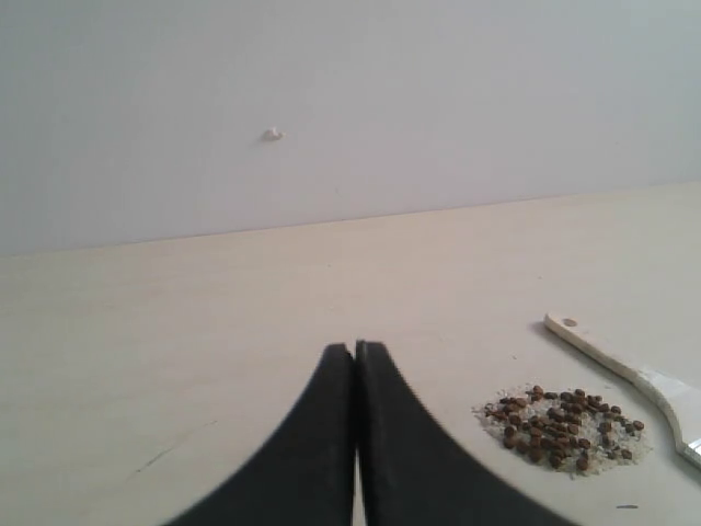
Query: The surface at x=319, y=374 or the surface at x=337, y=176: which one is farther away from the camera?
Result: The surface at x=337, y=176
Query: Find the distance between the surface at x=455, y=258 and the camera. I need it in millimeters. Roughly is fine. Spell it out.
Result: Six hundred forty millimetres
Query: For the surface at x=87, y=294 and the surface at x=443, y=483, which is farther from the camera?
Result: The surface at x=87, y=294
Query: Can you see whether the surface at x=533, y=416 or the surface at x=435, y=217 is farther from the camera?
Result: The surface at x=435, y=217
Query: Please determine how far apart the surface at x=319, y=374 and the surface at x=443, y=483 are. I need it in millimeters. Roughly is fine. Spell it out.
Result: Thirty-eight millimetres
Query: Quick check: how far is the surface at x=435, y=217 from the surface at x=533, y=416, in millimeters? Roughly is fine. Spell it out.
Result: Three hundred eighty-four millimetres
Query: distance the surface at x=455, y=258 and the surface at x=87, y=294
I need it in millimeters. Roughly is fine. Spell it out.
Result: Four hundred two millimetres
